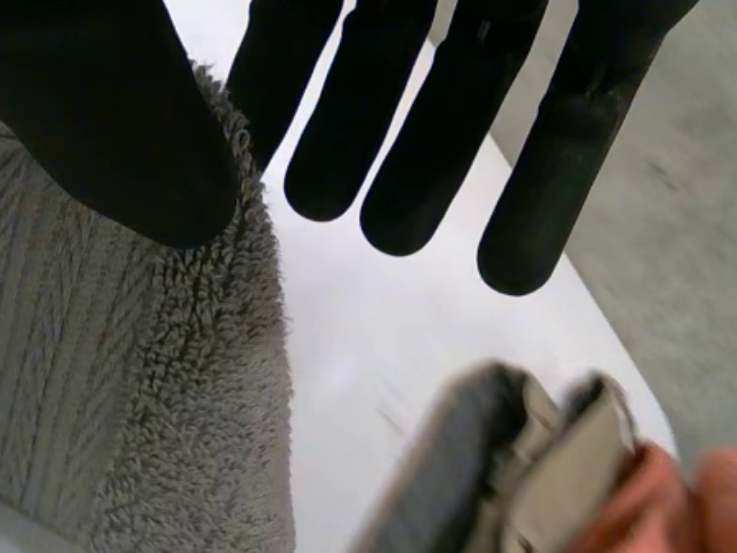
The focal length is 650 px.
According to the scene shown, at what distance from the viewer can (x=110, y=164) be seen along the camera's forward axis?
7.3cm

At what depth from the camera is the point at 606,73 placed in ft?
0.382

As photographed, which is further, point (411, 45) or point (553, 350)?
point (553, 350)

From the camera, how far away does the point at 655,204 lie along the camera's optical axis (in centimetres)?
60.3

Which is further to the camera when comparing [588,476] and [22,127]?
[588,476]

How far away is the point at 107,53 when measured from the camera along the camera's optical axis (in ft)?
0.204

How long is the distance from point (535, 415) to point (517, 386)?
32 mm

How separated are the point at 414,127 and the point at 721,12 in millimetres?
517

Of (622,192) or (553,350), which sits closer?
(553,350)

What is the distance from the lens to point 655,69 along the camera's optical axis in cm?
56.8

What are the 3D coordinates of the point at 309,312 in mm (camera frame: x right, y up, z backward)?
(-28, -17, -305)

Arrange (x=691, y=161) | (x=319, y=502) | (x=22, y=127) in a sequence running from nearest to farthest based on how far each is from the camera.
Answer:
(x=22, y=127)
(x=319, y=502)
(x=691, y=161)

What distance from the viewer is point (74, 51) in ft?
0.196

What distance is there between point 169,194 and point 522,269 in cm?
6.8

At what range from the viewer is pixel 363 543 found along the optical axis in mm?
262

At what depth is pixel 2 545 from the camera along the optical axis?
164 millimetres

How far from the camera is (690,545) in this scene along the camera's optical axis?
24.8 cm

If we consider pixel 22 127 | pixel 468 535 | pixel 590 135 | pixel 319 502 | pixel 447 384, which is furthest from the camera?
pixel 447 384

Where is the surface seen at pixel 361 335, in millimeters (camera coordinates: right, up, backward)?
(-4, -30, -326)

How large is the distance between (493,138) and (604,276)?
17.1cm

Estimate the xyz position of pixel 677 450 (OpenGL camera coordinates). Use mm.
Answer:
(303, -172, -663)

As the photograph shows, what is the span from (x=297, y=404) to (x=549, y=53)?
18.04 inches

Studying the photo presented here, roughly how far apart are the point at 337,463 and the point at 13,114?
0.759ft
